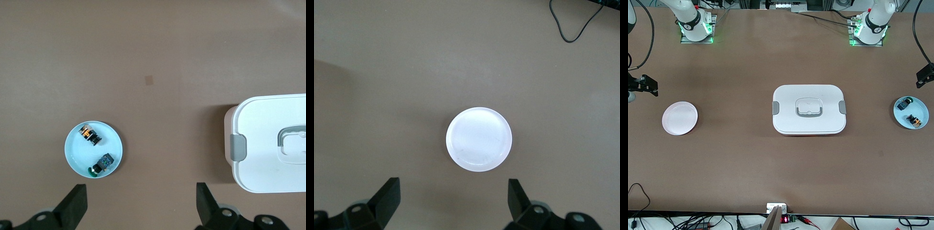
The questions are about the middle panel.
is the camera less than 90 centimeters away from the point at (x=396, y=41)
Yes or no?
yes
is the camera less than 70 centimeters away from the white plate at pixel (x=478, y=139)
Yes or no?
yes
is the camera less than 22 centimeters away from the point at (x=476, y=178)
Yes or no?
no
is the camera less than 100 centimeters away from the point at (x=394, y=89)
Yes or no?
yes
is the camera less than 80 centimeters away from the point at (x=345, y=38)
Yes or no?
yes
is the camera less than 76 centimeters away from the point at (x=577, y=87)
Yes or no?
yes
